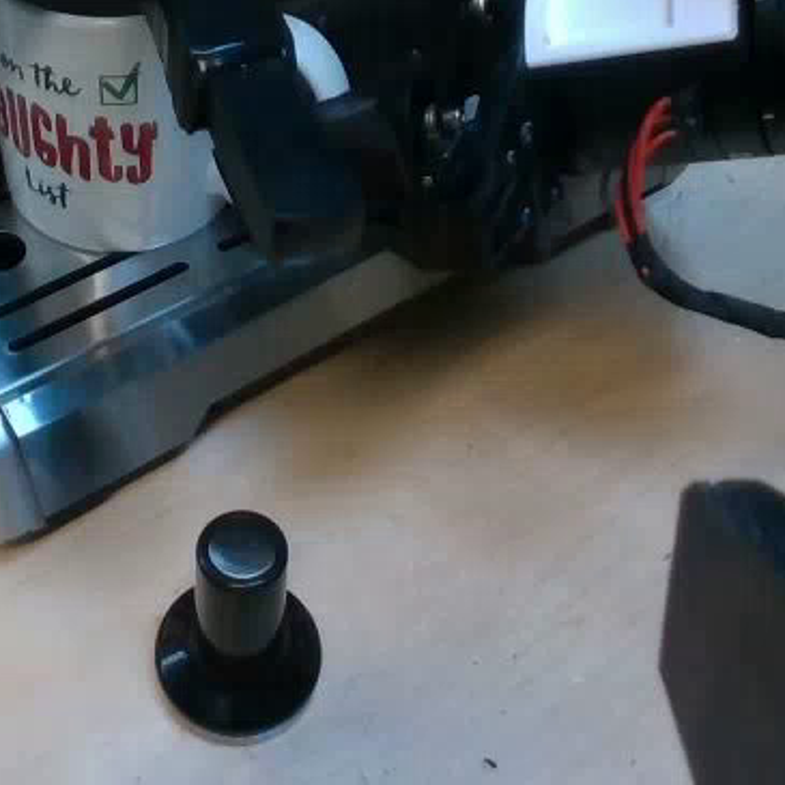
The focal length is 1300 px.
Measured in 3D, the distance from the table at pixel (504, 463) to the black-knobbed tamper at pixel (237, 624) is 0.13m.
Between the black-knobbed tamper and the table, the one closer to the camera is the black-knobbed tamper.
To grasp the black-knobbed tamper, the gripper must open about 0.05m.
